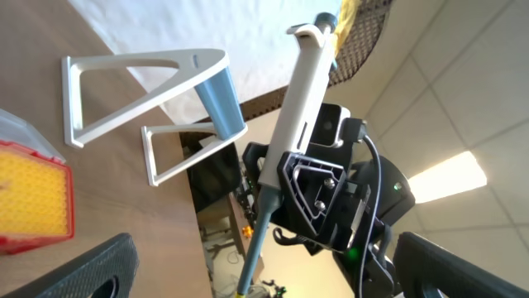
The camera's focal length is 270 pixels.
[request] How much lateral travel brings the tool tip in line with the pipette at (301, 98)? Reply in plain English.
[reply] Probably 2.2 centimeters right.
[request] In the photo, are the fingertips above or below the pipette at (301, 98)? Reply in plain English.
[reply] In the photo, the fingertips are below the pipette at (301, 98).
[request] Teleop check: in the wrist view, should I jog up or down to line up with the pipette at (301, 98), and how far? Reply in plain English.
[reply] 2.2 centimeters up in the tool frame.
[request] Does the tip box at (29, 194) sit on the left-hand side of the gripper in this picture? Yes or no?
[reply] Yes.
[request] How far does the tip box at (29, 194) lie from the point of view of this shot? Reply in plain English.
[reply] Around 24.6 centimeters.
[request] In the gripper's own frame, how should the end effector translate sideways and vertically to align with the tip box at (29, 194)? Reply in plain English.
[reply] It's 22.1 centimeters left and 7.3 centimeters down in the gripper's frame.
